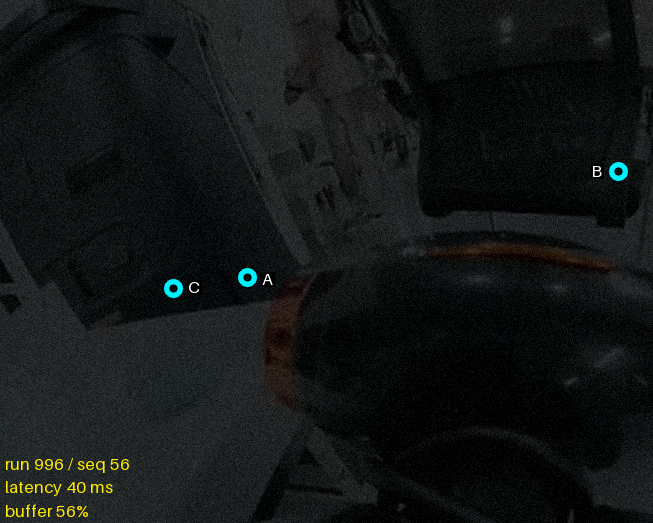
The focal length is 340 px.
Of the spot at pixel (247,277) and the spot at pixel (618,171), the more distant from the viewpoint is the spot at pixel (247,277).
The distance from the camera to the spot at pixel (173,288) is 74 cm.
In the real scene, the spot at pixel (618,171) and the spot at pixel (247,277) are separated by 81 cm, point to point.
